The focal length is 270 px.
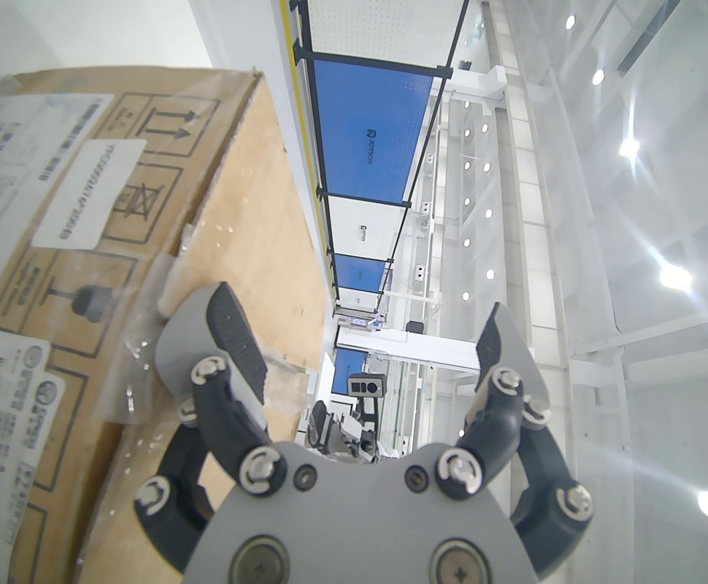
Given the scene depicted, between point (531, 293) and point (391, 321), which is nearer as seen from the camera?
point (531, 293)

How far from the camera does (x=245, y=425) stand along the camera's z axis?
7.0cm

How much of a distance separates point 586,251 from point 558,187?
1.429m

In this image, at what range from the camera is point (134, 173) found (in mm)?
94

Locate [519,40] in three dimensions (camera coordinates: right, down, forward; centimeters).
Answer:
(369.0, -591.2, 564.1)

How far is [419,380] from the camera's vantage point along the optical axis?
270.76 inches

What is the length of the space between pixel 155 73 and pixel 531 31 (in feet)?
28.491

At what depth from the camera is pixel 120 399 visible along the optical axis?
7.4 centimetres

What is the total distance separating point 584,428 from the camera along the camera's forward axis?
3873 millimetres

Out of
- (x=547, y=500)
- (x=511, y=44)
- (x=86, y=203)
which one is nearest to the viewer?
(x=547, y=500)

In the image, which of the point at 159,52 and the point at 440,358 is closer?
the point at 159,52

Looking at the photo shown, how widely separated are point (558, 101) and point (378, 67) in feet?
16.578

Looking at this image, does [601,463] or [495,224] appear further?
[495,224]

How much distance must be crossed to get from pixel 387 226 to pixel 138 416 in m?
3.596

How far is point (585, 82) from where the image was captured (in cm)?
414.4

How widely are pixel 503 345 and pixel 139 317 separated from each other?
0.401 feet

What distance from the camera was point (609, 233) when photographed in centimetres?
376.2

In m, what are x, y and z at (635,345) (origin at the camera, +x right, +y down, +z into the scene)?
(3.686, 0.721, 3.300)

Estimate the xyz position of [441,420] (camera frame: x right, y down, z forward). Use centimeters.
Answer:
(197.6, 315.5, 644.2)

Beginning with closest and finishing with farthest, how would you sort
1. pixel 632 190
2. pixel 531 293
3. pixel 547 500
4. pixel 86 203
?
pixel 547 500, pixel 86 203, pixel 632 190, pixel 531 293

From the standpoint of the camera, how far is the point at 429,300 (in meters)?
6.575

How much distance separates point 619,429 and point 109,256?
5264 millimetres

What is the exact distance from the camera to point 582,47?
4.084m
